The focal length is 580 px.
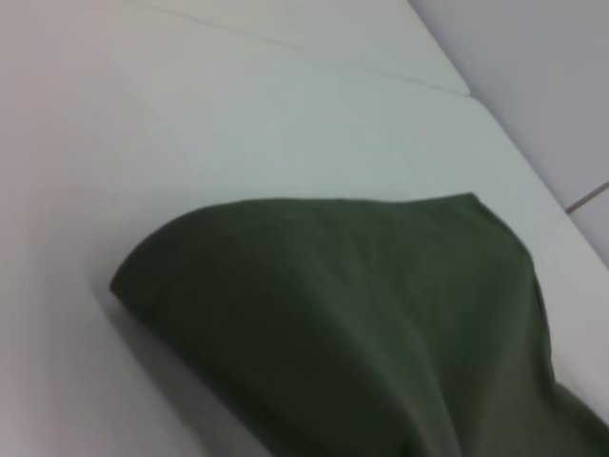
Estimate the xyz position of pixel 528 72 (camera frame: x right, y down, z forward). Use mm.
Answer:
(283, -196, 720)

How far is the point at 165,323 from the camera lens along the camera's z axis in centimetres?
21.8

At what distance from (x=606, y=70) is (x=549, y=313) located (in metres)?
0.34

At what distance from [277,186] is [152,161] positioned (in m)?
0.08

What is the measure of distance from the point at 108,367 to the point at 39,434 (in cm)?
3.1

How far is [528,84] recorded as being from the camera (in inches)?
28.35

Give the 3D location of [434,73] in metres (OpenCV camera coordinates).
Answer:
(0.159, -0.185, 0.682)

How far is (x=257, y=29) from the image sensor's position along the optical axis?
1.422 ft

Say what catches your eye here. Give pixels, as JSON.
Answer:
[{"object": "bulging shirt", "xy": [362, 333]}]

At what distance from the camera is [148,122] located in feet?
0.94

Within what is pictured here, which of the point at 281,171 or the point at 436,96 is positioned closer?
the point at 281,171

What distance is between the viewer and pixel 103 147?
256 mm

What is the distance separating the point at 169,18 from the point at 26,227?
0.654 ft

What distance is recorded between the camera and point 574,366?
1.478 ft

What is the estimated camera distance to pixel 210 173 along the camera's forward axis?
294 mm

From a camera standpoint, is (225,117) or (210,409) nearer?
(210,409)

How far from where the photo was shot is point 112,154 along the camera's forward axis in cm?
25.7

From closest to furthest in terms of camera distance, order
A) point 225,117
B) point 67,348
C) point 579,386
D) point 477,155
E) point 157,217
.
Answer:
point 67,348 → point 157,217 → point 225,117 → point 579,386 → point 477,155
